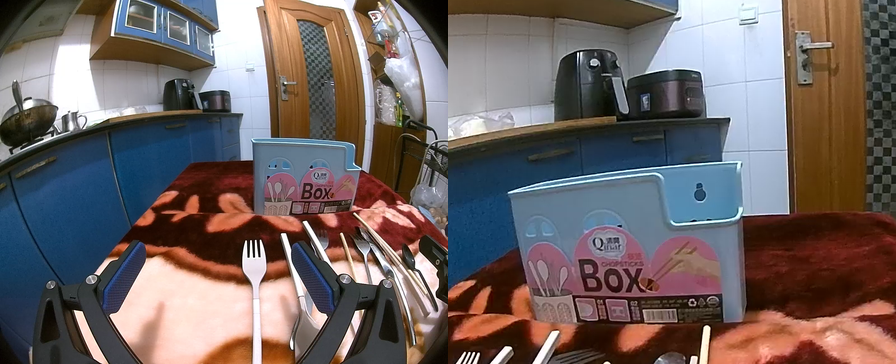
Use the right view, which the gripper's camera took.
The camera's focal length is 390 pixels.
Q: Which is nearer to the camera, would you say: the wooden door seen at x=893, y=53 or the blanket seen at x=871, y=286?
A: The blanket.
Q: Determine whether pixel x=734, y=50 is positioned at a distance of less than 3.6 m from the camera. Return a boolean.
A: True
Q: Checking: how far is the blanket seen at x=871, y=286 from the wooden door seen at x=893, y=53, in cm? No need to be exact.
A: 110 cm.
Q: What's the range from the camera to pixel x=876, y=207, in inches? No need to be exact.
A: 46 in.
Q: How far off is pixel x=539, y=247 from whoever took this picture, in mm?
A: 300 mm.
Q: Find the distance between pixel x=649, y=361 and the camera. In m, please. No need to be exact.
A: 0.22 m.
